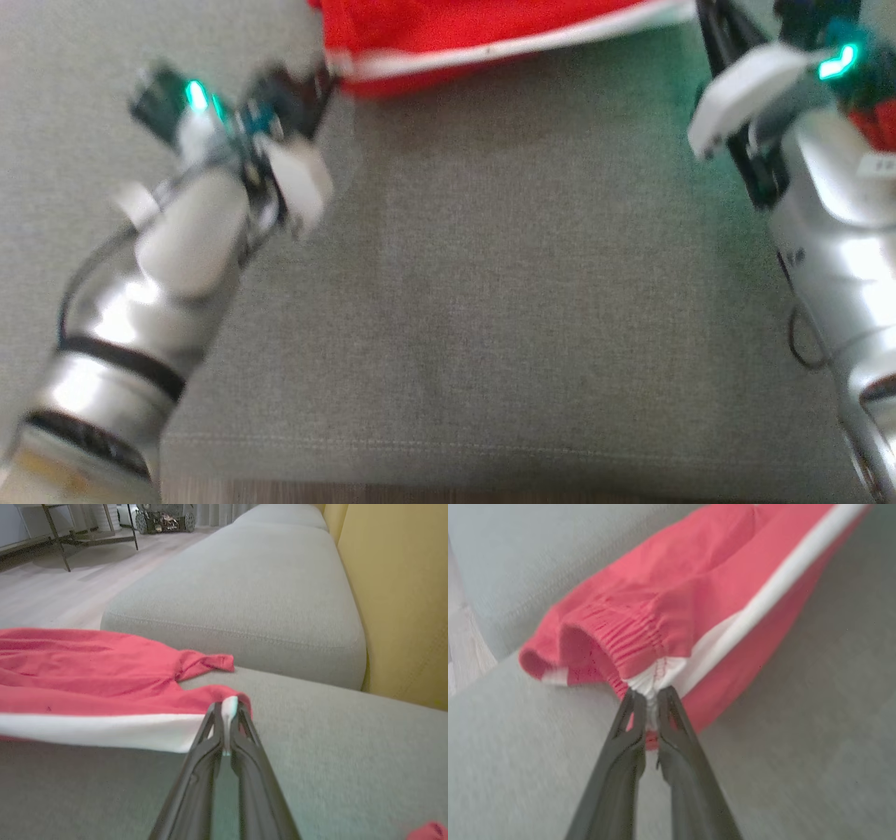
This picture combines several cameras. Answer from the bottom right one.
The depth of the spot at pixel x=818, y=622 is 17.9 centimeters.
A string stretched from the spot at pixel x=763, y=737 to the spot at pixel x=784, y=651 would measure 5.4 centimeters.
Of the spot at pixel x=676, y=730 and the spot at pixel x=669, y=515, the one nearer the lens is the spot at pixel x=676, y=730.
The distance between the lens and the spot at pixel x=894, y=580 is 18.0 centimeters.
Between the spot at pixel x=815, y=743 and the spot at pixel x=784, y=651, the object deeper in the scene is the spot at pixel x=784, y=651.
